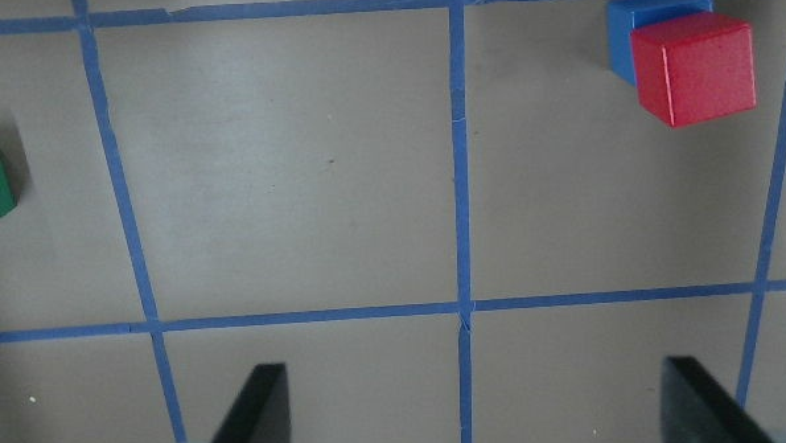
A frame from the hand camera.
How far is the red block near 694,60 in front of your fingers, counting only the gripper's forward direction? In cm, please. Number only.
17.6
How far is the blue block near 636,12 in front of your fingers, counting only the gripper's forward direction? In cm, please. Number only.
21.8
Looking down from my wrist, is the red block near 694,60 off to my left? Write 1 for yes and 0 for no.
0
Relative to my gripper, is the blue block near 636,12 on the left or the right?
right
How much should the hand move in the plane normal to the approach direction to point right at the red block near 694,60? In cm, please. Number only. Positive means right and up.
(13.0, 8.8)
